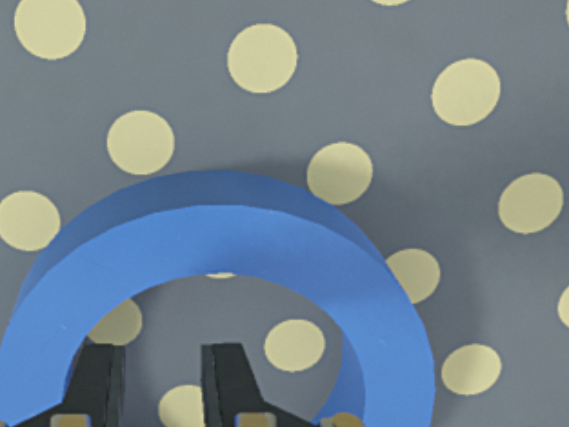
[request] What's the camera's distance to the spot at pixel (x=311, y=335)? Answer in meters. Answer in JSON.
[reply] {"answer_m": 0.215}
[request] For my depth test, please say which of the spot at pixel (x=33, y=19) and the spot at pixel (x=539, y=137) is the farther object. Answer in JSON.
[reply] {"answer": "spot at pixel (x=539, y=137)"}
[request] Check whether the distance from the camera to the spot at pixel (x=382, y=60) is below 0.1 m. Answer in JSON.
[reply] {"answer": false}
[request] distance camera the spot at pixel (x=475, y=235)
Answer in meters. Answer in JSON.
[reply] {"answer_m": 0.211}
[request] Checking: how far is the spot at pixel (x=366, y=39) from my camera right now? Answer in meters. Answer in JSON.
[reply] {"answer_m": 0.185}
